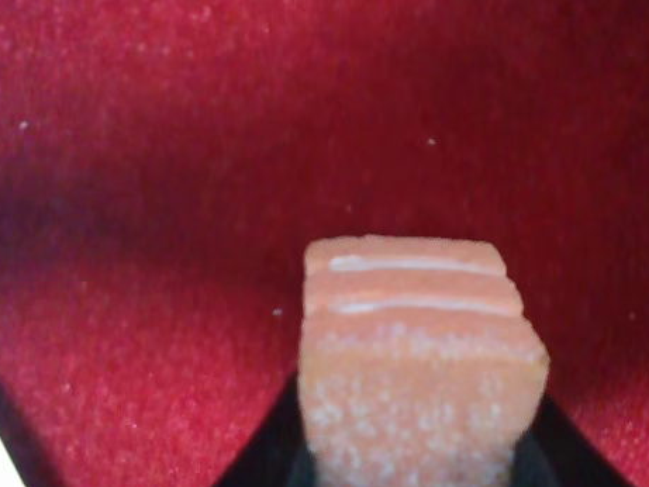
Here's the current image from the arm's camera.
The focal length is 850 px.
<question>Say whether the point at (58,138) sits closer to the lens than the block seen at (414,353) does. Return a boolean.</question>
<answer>false</answer>
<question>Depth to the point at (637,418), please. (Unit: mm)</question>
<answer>134 millimeters</answer>
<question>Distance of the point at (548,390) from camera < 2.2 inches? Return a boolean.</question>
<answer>false</answer>
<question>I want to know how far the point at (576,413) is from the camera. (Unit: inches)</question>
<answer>5.2 inches</answer>
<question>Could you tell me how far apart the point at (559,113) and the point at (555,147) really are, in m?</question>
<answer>0.005 meters</answer>
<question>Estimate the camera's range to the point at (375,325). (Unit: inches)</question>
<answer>3.6 inches</answer>
